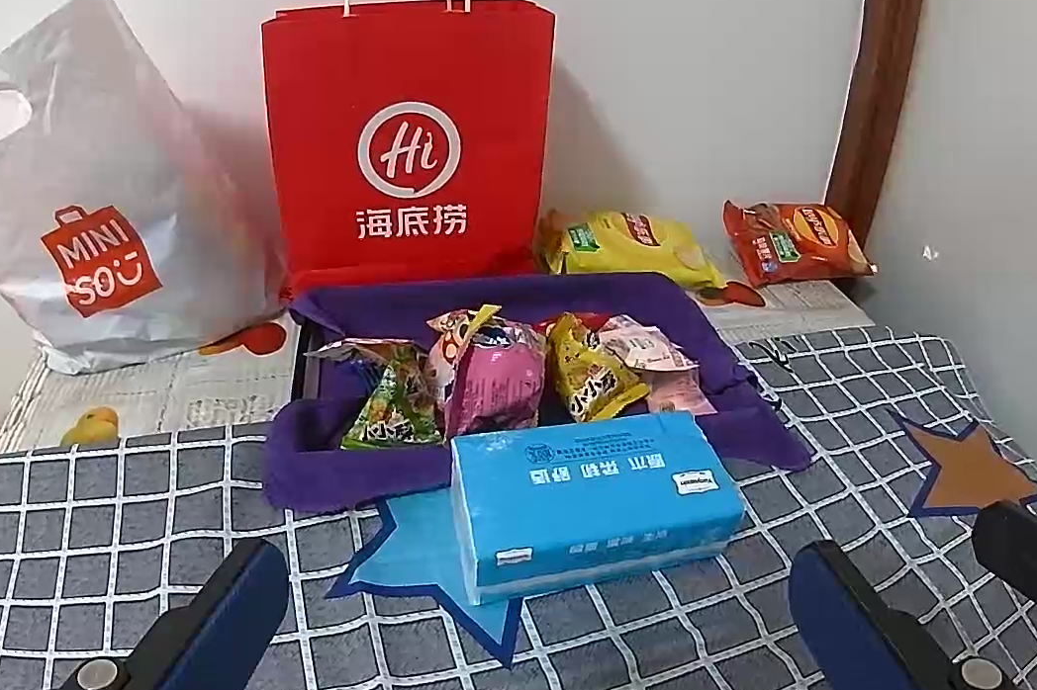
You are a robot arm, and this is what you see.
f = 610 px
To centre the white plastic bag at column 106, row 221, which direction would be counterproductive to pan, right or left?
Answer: right
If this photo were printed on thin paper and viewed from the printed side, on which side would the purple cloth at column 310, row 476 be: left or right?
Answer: left
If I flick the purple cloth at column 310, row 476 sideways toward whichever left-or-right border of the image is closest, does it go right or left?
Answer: left
